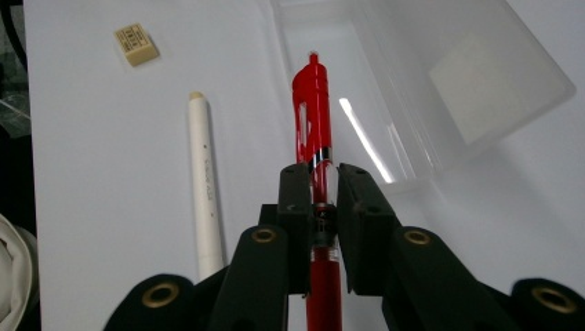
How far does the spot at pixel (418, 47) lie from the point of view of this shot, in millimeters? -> 248 millimeters
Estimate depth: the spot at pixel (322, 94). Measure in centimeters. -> 11 centimeters
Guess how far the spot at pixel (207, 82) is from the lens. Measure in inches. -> 9 inches
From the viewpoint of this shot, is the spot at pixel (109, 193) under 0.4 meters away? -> yes
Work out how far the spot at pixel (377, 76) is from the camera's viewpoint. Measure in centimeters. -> 23 centimeters
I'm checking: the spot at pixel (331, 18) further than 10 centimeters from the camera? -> yes
